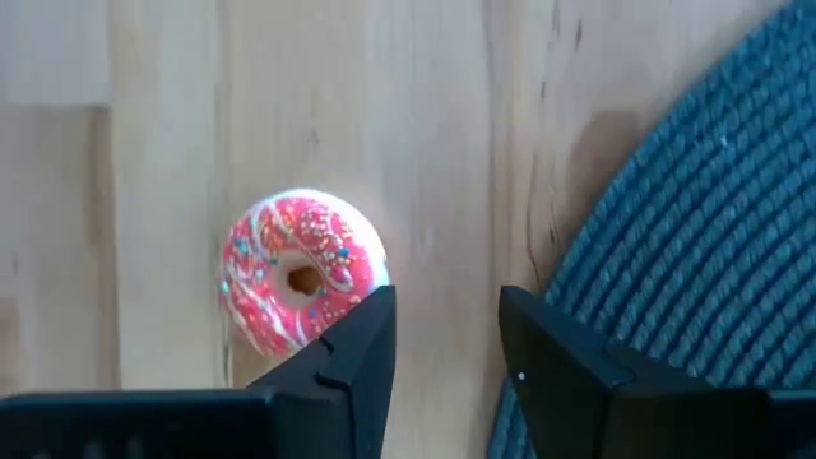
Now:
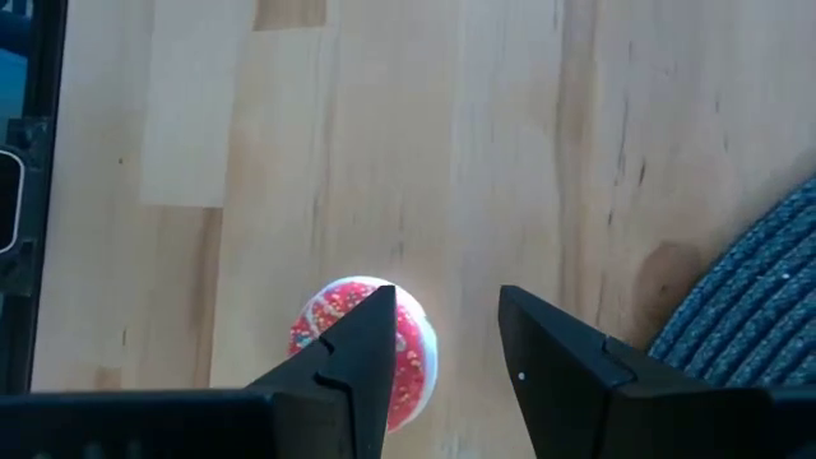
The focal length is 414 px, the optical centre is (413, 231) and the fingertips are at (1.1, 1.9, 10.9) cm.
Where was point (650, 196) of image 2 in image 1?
[587, 60]
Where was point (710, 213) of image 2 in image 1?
[650, 76]
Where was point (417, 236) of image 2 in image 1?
[334, 123]
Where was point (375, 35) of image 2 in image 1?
out of view
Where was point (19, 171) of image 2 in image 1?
out of view
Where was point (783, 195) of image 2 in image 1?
[727, 52]
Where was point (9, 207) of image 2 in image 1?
out of view
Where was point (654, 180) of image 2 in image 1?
[592, 42]
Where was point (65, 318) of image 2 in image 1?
out of view
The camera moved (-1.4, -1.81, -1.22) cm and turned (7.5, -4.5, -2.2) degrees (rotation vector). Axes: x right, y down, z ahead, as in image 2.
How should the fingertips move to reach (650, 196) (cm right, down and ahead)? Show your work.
Match in image 1: (587, 60)
Lens distortion: small
With the camera's turn undone = (587, 60) rotated by (-7.5, 4.5, 2.2) degrees = (623, 123)
Parallax in y = 123 − 196 = -73 px
Pixels from centre = 123 − 231 = -108 px
Depth = (focal length × move down − pixels from centre × move ahead) ÷ parallax = (414 × (-1.81) − (-108) × (-1.22)) ÷ (-73) = (-749.34 − 131.76) ÷ (-73) = -881.1 ÷ (-73) = 12.1 cm
Right of the camera = (x − centre x) × depth ÷ focal length = (650 − 413) × 12.1 ÷ 414 = 6.9 cm
Down from the camera = (y − centre y) × depth ÷ focal length = (196 − 231) × 12.1 ÷ 414 = -1.0 cm
Offset = (right, down, depth) − fingertips = (6.9, -1.0, 12.1) − (1.1, 1.9, 10.9) = (5.8, -2.9, 1.2) cm
Is that point where the fingertips would close? no
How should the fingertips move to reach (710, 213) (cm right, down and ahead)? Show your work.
Match in image 1: (650, 76)
Lens distortion: small
With the camera's turn undone = (650, 76) rotated by (-7.5, 4.5, 2.2) degrees = (690, 139)
Parallax in y = 139 − 213 = -74 px
Pixels from centre = 139 − 231 = -92 px
Depth = (focal length × move down − pixels from centre × move ahead) ÷ parallax = (414 × (-1.81) − (-92) × (-1.22)) ÷ (-74) = (-749.34 − 112.24) ÷ (-74) = -861.58 ÷ (-74) = 11.6 cm
Right of the camera = (x − centre x) × depth ÷ focal length = (710 − 413) × 11.6 ÷ 414 = 8.3 cm
Down from the camera = (y − centre y) × depth ÷ focal length = (213 − 231) × 11.6 ÷ 414 = -0.5 cm
Offset = (right, down, depth) − fingertips = (8.3, -0.5, 11.6) − (1.1, 1.9, 10.9) = (7.2, -2.4, 0.7) cm
Is that point where the fingertips would close? no
